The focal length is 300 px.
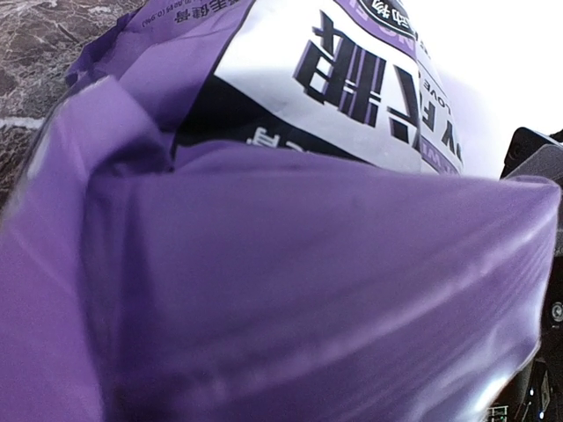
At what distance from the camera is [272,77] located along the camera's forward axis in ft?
0.218

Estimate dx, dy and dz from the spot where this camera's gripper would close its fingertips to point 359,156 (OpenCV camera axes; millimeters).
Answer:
(19, -68, -20)

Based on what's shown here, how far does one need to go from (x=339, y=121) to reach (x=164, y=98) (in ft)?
0.142

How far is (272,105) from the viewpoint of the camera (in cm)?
6.6

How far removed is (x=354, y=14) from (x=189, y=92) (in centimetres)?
5.7

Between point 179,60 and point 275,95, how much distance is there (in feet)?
0.084

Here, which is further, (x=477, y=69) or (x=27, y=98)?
(x=477, y=69)

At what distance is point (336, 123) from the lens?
71 mm

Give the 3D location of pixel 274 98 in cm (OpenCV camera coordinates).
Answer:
(0.0, -2.6, 6.7)

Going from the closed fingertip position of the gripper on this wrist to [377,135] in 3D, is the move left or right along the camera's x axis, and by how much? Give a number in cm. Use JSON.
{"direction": "right", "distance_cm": 2.5}

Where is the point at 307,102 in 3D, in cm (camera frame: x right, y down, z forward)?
(0.8, -2.6, 6.9)

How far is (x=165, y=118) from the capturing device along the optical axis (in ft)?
0.218

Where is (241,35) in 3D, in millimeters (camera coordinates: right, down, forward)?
(-8, -43, 66)

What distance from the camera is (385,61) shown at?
0.261ft

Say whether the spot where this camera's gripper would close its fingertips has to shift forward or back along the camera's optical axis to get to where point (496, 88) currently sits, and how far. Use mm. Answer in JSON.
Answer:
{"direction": "forward", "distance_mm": 336}

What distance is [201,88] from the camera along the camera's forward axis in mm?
64

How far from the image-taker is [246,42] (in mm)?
66

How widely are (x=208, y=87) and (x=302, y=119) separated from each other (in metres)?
0.023

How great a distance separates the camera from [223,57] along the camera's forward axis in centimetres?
6.4

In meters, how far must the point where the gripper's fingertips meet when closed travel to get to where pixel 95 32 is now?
0.189

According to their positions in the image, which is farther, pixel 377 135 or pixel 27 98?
pixel 27 98

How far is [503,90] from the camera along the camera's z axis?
1.388 ft

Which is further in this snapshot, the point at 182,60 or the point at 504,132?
the point at 504,132

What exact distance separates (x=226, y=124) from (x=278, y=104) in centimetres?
1.3

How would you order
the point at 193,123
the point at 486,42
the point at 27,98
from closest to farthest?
the point at 193,123, the point at 27,98, the point at 486,42

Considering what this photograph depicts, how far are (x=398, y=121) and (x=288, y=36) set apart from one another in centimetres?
3.8

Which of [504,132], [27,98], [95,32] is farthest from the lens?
[504,132]
